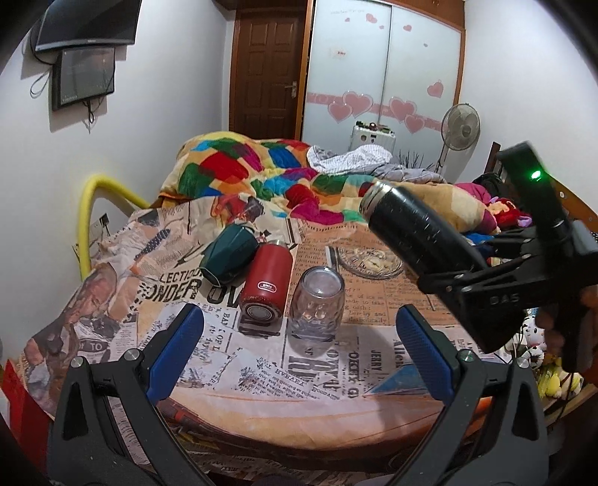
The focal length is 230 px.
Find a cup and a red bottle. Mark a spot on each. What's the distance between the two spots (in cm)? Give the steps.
Cup: at (318, 297), depth ≈ 24.5 cm
Red bottle: at (264, 292), depth ≈ 27.5 cm
Difference in the image plane ≈ 6.3 cm
Depth difference = 27.5 - 24.5 = 3.0 cm
Distance = sqrt(difference in the image plane^2 + depth difference^2) = sqrt(6.3^2 + 3.0^2) = 7.0 cm
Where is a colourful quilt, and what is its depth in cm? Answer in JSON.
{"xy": [223, 166], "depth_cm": 72.8}
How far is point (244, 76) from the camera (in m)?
2.149
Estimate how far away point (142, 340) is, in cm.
27.3
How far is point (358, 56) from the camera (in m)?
1.504
